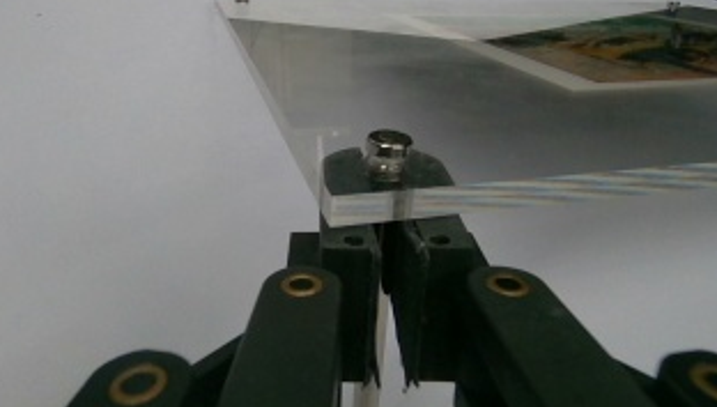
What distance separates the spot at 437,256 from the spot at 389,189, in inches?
0.7 in

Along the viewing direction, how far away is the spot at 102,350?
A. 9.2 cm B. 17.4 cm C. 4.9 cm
B.

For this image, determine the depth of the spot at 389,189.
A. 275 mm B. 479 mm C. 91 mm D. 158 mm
C.

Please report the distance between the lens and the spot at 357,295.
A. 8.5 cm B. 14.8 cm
A.

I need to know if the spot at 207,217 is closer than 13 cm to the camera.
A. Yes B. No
B.

